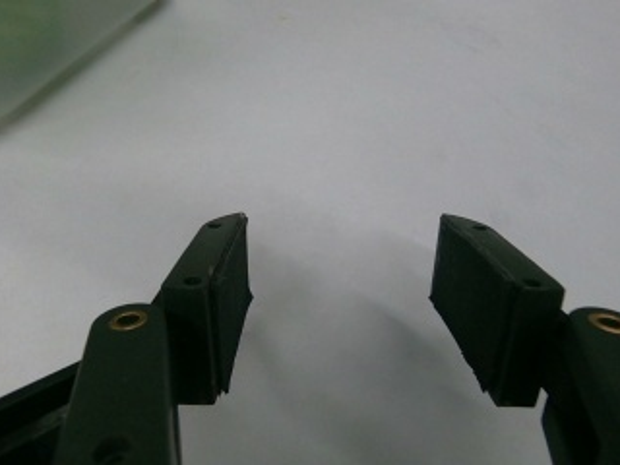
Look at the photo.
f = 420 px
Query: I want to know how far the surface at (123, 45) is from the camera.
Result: roughly 7.0 in
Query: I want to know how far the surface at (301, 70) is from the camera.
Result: roughly 7.0 in
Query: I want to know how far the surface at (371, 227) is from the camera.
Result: roughly 5.3 in
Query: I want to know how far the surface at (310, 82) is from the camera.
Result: roughly 6.9 in
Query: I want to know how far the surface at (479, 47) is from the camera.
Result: roughly 7.9 in
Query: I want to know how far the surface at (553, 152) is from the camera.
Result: roughly 6.4 in
